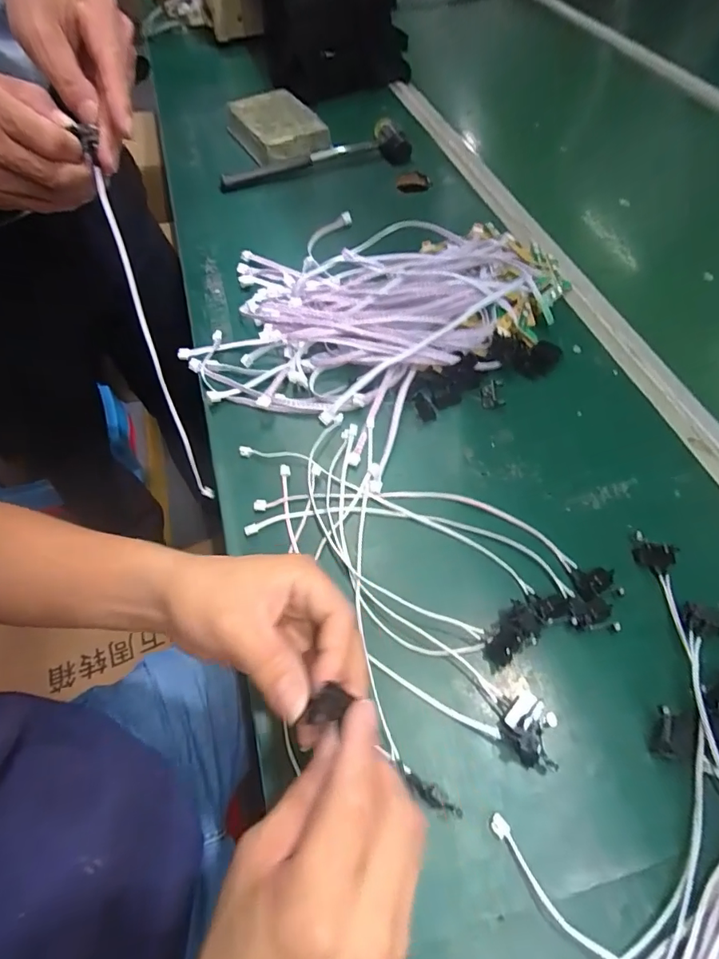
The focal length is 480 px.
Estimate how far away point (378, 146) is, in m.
0.668
